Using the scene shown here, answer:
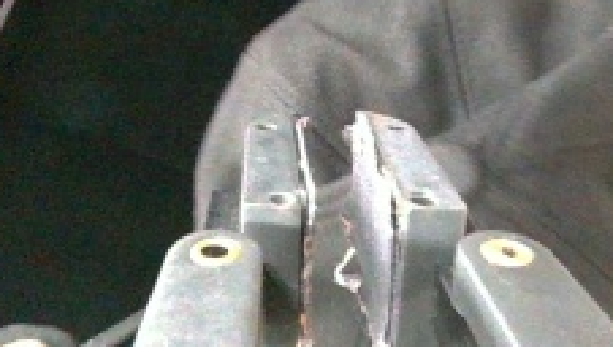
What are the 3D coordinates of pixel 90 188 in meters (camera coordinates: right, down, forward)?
(-0.456, 0.031, 1.228)

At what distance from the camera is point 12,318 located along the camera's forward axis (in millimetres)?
1254

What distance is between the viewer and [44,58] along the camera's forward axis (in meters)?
1.106

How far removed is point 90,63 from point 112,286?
0.503 metres

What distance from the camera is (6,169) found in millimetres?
1144

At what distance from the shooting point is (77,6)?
1101mm

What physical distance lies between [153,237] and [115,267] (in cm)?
10.4

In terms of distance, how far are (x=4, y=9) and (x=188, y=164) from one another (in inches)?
19.25

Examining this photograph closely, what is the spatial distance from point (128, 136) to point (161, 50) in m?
0.196

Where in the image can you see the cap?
[565, 134]

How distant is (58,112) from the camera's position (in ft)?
3.770

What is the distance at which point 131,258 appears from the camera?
1.318 metres

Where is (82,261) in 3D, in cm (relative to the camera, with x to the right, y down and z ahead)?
(-48.7, 19.1, 127.4)

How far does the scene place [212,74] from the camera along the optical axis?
1.261m

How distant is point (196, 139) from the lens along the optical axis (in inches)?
50.85
